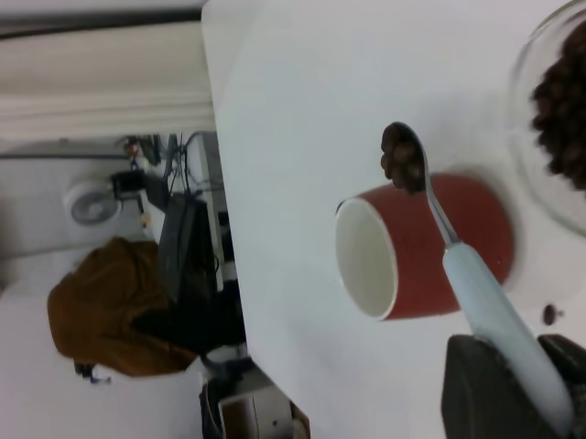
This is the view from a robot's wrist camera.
[INFO] distance from camera to the red cup: 1.0 ft.
[INFO] measured depth of the point at (132,201): 9.6 ft.
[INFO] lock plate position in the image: Not in frame.
[INFO] the point at (28,189) depth (from camera): 9.3 ft.
[INFO] spoon pixel: (485,303)
